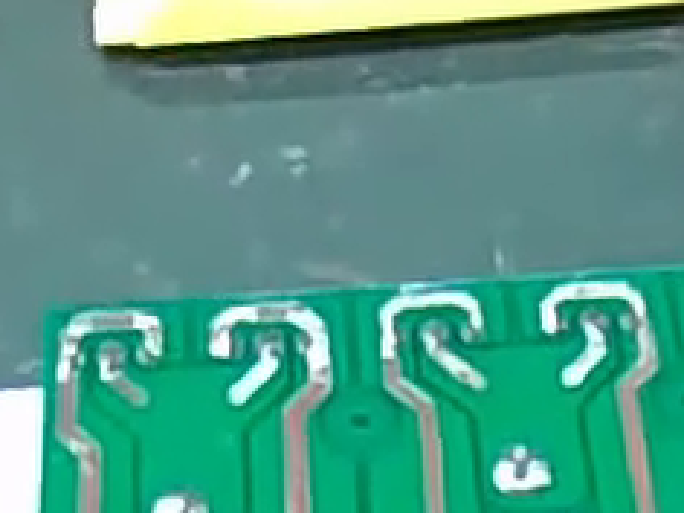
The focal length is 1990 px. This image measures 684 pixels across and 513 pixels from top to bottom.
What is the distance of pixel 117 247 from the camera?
40.7 centimetres

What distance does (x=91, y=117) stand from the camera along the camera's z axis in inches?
16.74

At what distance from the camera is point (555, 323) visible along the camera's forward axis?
0.941 feet

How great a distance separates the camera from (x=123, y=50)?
434mm

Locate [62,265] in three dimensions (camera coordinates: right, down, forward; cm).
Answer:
(-5.7, 0.2, 40.6)

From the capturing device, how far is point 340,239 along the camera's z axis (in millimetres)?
405

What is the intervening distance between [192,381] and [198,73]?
15.9 centimetres

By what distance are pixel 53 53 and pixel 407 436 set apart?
18.7cm

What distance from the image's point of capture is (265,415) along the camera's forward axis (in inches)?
11.04

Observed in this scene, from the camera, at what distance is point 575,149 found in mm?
415

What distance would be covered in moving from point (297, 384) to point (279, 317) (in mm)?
12

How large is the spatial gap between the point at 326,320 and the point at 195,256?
0.393 ft

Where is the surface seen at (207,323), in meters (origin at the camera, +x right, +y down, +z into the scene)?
(-0.019, 0.010, 0.289)

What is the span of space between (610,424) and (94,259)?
6.19 inches

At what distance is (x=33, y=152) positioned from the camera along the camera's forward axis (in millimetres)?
420

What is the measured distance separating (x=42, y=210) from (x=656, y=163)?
127 mm

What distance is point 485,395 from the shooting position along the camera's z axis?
280 mm

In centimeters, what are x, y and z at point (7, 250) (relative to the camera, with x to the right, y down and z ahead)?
(-6.9, -0.1, 40.8)
